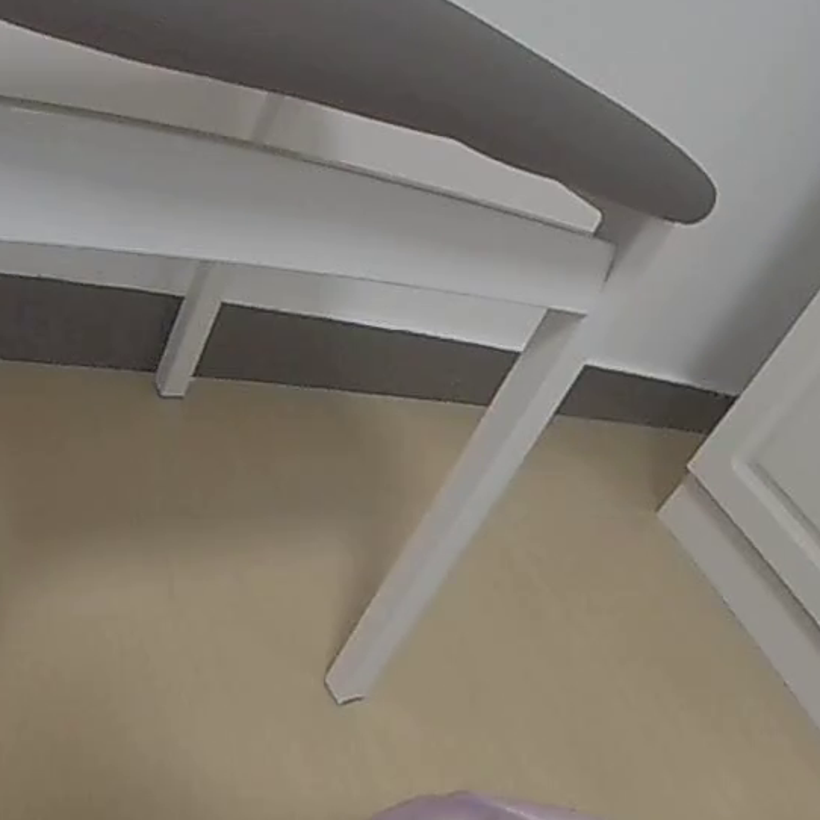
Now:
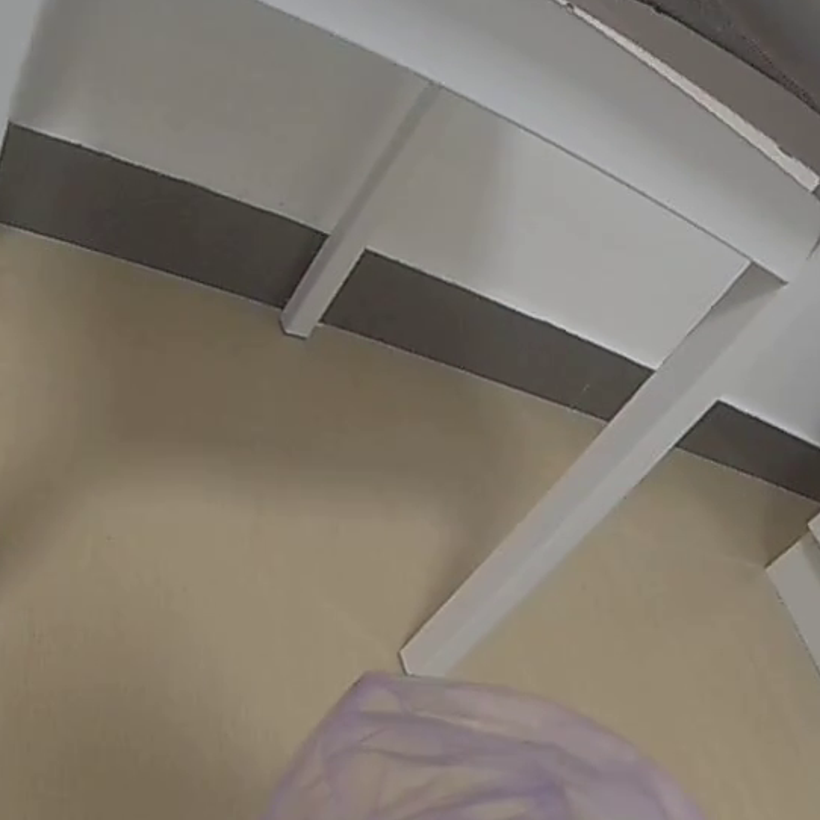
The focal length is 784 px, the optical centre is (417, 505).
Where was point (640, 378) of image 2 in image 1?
[503, 369]
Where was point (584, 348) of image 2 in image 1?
[446, 345]
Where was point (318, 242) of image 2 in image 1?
[176, 305]
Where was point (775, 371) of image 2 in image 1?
[630, 329]
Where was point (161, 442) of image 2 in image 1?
[69, 534]
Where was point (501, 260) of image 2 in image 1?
[351, 284]
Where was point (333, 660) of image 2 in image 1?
[267, 700]
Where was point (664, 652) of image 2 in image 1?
[571, 617]
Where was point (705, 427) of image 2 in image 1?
[576, 393]
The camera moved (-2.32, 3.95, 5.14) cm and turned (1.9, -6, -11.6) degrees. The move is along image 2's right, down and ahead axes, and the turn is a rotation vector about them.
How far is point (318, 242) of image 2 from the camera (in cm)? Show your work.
Same point in image 1: (176, 305)
Lens distortion: too large to triangulate
Estimated depth ≈ 71.0 cm
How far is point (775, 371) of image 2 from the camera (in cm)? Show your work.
Same point in image 1: (630, 329)
Lens distortion: too large to triangulate
Estimated depth ≈ 99.6 cm
